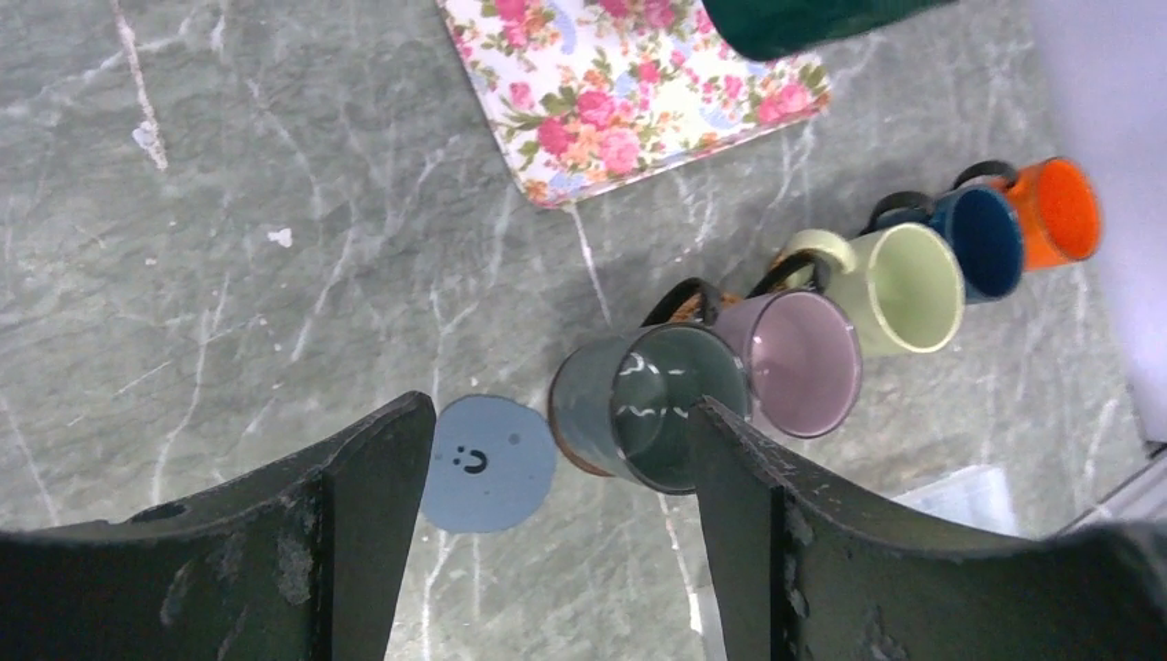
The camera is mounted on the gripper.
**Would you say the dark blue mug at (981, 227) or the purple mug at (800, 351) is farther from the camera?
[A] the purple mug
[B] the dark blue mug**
B

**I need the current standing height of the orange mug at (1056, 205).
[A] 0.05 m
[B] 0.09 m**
B

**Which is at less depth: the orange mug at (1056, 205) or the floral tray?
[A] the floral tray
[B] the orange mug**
A

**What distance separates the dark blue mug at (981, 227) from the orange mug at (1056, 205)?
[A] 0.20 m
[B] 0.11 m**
B

